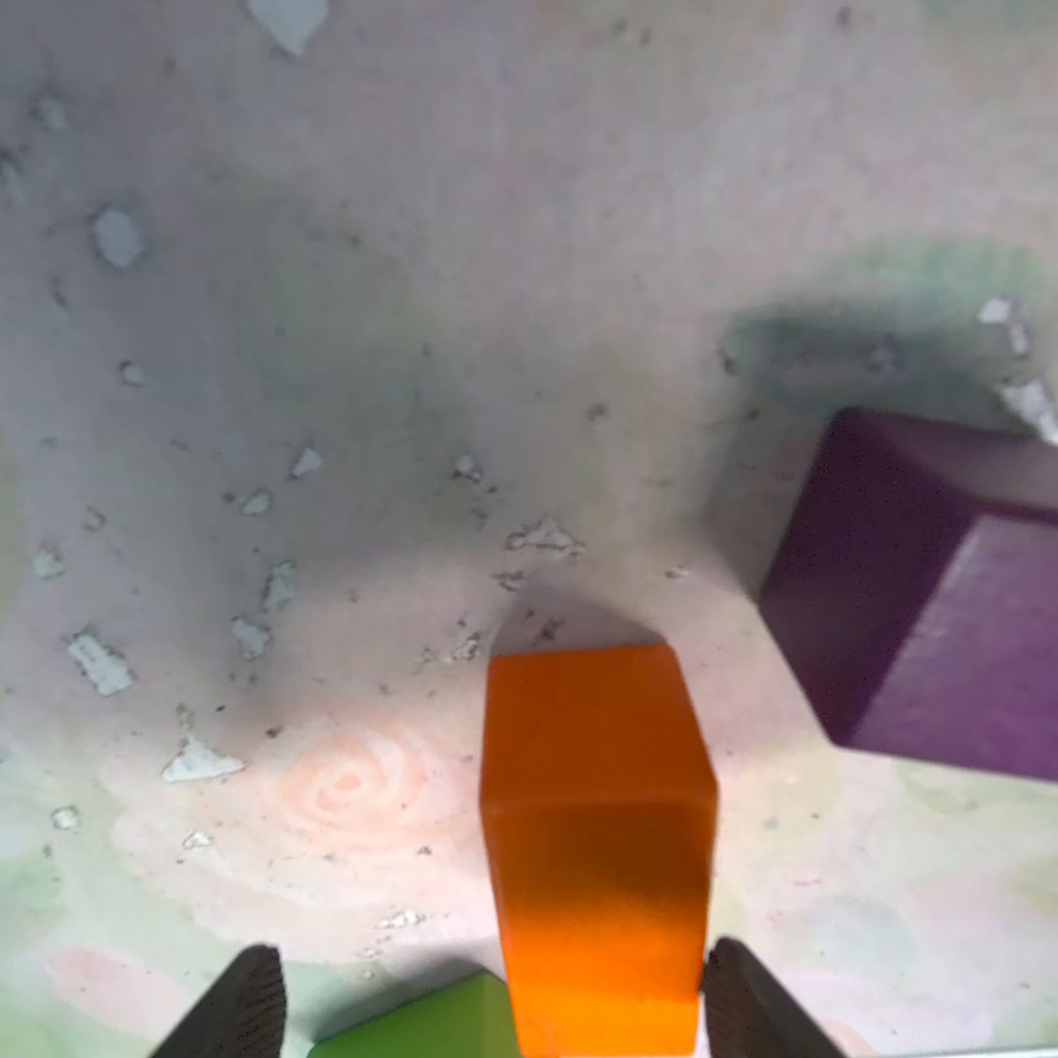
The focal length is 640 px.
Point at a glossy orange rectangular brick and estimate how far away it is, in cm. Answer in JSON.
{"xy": [591, 867], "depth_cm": 8.3}
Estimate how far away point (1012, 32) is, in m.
0.061
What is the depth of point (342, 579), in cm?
9.6
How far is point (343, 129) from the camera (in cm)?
6.8
